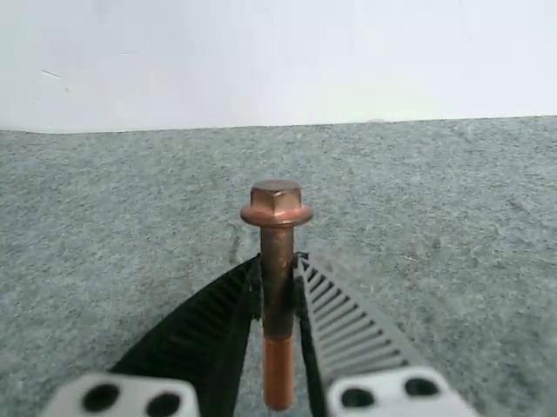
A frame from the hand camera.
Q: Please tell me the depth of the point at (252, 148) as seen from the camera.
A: Around 41.4 centimetres.
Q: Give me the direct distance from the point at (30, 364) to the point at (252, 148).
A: Around 26.9 centimetres.
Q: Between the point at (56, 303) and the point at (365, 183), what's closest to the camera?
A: The point at (56, 303).
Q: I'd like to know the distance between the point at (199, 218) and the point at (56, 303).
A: Around 11.7 centimetres.
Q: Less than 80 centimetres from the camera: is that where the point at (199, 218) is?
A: Yes.
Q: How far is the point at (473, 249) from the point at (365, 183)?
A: Around 10.7 centimetres.
